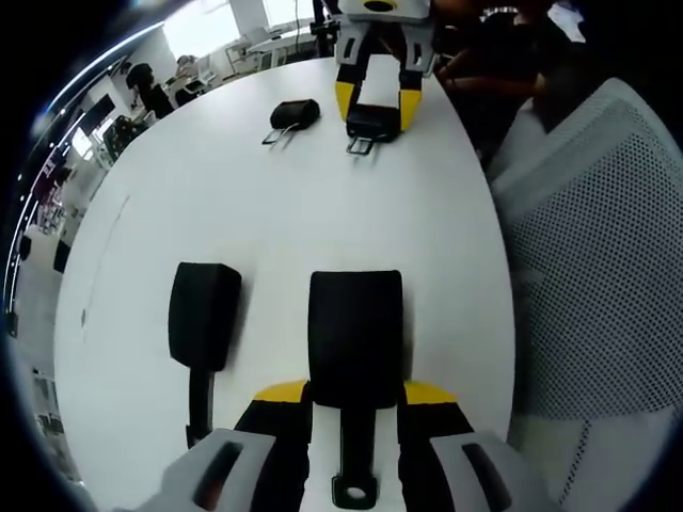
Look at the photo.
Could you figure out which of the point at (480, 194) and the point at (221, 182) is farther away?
The point at (221, 182).

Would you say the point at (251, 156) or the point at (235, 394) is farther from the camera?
The point at (251, 156).

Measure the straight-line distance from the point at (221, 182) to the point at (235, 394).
Approx. 202 mm.

